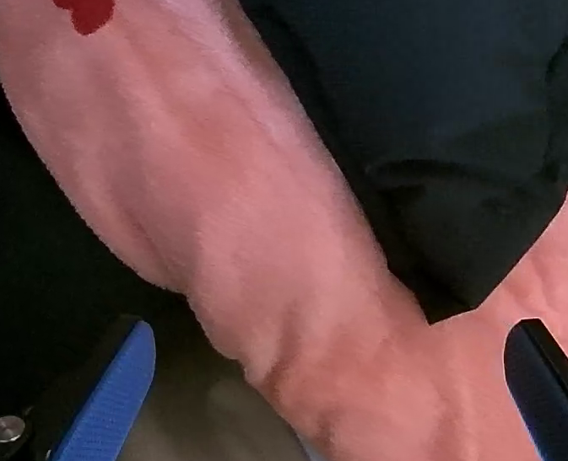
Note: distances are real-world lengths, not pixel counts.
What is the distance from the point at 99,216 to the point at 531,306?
27.5 cm

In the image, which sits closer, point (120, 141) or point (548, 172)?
point (120, 141)

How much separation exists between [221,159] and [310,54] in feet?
0.161

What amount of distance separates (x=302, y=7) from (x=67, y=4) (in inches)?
3.43

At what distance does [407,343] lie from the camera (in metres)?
0.240

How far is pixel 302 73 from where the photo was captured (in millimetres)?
186

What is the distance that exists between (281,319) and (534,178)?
13.1 cm

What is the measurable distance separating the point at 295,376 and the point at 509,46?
169 mm

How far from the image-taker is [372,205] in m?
0.209

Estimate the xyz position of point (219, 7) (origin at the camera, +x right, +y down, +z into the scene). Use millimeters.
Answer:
(-25, -82, 179)

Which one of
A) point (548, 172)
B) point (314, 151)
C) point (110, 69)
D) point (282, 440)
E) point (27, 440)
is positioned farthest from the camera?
point (282, 440)

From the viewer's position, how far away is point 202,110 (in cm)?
18.0

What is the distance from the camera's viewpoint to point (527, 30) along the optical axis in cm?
19.7

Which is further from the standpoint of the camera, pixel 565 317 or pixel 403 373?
pixel 565 317

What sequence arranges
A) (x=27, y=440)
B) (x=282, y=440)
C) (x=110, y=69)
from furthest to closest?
(x=282, y=440) > (x=110, y=69) > (x=27, y=440)

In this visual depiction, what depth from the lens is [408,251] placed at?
218mm

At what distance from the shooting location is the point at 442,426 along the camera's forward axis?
0.250m

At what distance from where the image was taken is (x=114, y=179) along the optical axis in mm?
185

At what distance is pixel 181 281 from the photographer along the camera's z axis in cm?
20.6

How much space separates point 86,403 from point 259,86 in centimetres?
13.5

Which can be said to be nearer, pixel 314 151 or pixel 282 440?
pixel 314 151

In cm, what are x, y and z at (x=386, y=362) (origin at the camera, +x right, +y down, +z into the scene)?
(4.7, 6.3, 23.6)

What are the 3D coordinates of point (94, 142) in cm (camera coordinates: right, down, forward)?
(-6.9, -3.1, 17.9)
